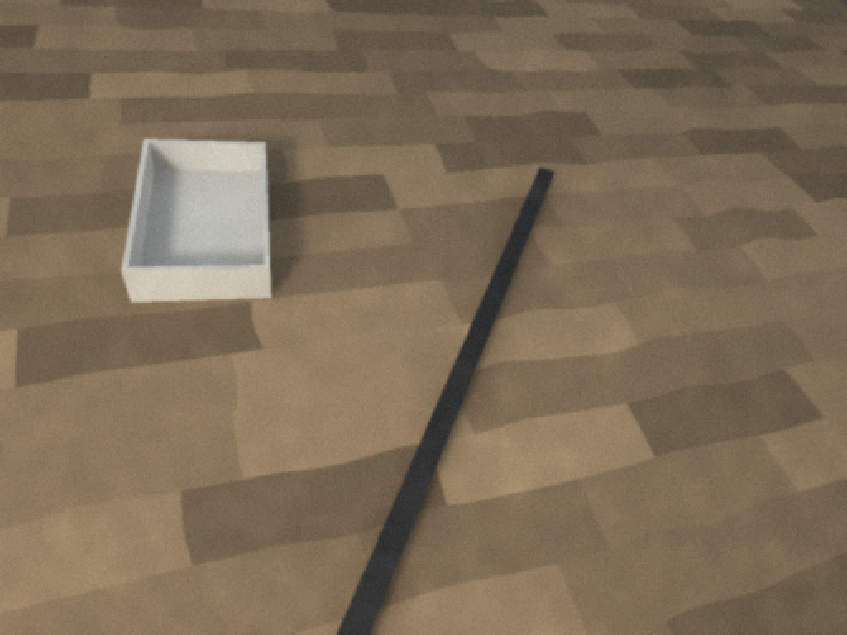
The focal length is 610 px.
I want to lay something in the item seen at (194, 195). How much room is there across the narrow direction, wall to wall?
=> roughly 5.3 centimeters
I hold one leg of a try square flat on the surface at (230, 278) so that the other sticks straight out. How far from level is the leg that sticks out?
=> roughly 1°
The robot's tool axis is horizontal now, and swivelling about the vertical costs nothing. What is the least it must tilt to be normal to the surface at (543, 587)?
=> roughly 90°
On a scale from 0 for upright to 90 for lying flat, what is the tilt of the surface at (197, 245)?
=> roughly 90°
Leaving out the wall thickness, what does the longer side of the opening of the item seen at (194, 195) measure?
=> roughly 8.5 centimeters
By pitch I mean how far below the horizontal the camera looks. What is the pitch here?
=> roughly 49°
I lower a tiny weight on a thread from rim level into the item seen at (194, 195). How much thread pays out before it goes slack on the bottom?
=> roughly 1.7 centimeters
